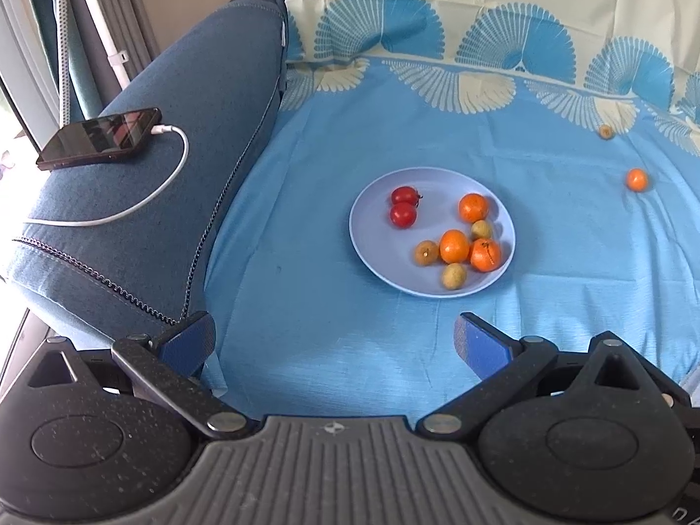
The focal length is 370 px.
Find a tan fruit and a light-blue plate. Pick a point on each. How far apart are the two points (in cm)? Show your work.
Tan fruit: pixel (480, 229), depth: about 40.9 cm
Light-blue plate: pixel (384, 247), depth: about 42.2 cm
Offset in the image plane: about 11.5 cm
Depth offset = 42.2 - 40.9 = 1.3 cm
Distance = sqrt(offset in the image plane^2 + depth offset^2) = sqrt(11.5^2 + 1.3^2) = 11.6 cm
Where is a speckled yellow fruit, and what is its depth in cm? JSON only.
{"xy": [455, 274], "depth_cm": 36.9}
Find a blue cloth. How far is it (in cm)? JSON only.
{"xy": [315, 336], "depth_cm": 36.1}
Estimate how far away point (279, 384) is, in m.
0.332
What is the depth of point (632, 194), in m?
0.448
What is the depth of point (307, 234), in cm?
44.7
